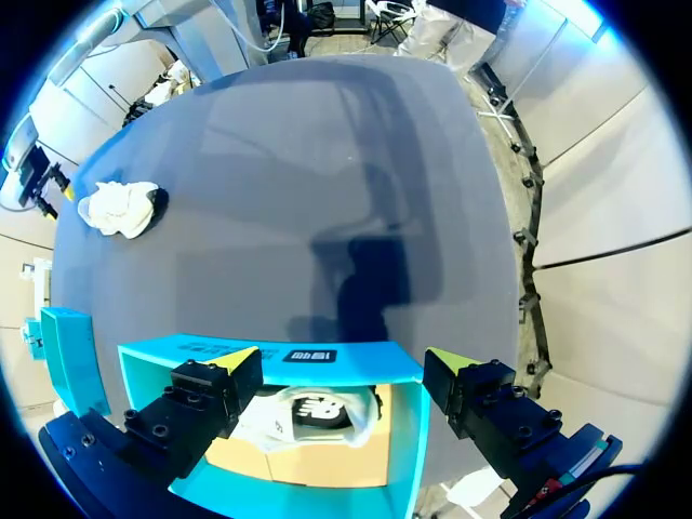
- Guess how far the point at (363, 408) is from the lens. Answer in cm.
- About 20.7 centimeters.
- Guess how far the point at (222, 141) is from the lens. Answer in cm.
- About 36.0 centimeters.
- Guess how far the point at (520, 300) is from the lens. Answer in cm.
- About 103.0 centimeters.
